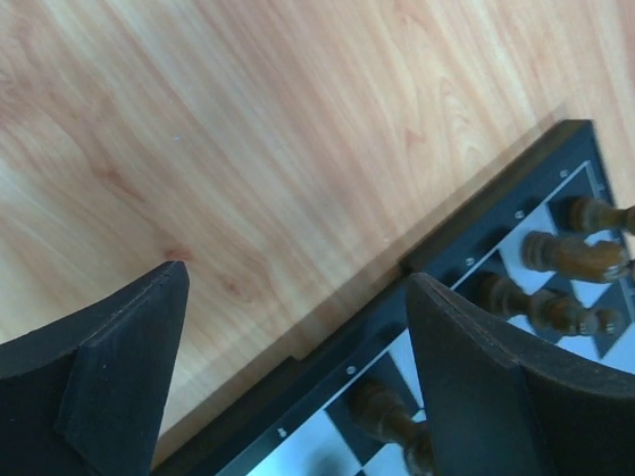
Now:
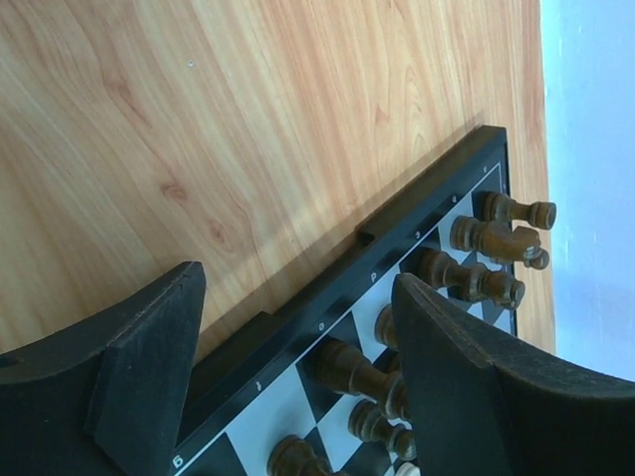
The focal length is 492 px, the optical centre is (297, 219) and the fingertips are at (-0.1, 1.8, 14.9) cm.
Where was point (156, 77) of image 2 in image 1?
[143, 157]
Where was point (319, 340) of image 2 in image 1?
[352, 383]
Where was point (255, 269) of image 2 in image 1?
[280, 315]
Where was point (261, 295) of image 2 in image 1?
[291, 340]
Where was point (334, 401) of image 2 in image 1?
[380, 445]
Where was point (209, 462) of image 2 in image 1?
out of view
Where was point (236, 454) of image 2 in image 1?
out of view
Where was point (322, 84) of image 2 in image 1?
[329, 123]
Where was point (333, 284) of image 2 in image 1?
[368, 320]
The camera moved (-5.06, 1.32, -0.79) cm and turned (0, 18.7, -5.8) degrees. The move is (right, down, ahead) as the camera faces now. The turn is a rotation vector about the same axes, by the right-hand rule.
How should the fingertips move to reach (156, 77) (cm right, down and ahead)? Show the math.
In image 1: (143, 157)
Lens distortion: small
Corrected for the turn = (143, 157) rotated by (0, -18.7, 5.8) degrees = (-52, 119)
Disparity in x = -52 − 156 = -208 px
Pixels from centre = -52 − 297 = -349 px
Depth = (focal length × move right − pixels from centre × move ahead) / disparity = (492 × (-5.06) − (-349) × (-0.79)) / (-208) = (-2489.52 − 275.71) / (-208) = -2765.23 / (-208) = 13.3 cm
Right of the camera = (x − centre x) × depth / focal length = (156 − 297) × 13.3 / 492 = -3.8 cm
Down from the camera = (y − centre y) × depth / focal length = (77 − 219) × 13.3 / 492 = -3.8 cm
From the fingertips = (right, down, depth) − fingertips = (-3.8, -3.8, 13.3) − (-0.1, 1.8, 14.9) = (-3.7, -5.6, -1.6) cm
Is that point where the fingertips would close? no
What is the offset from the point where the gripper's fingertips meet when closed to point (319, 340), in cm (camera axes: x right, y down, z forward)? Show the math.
In image 1: (352, 383)
Lens distortion: small
Corrected for the turn = (352, 383) rotated by (0, -18.7, 5.8) degrees = (172, 383)
Disparity in x = 172 − 319 = -147 px
Pixels from centre = 172 − 297 = -125 px
Depth = (focal length × move right − pixels from centre × move ahead) / disparity = (492 × (-5.06) − (-125) × (-0.79)) / (-147) = (-2489.52 − 98.75) / (-147) = -2588.27 / (-147) = 17.6 cm
Right of the camera = (x − centre x) × depth / focal length = (319 − 297) × 17.6 / 492 = 0.8 cm
Down from the camera = (y − centre y) × depth / focal length = (340 − 219) × 17.6 / 492 = 4.3 cm
From the fingertips = (right, down, depth) − fingertips = (0.8, 4.3, 17.6) − (-0.1, 1.8, 14.9) = (0.9, 2.5, 2.7) cm
Is that point where the fingertips would close? no
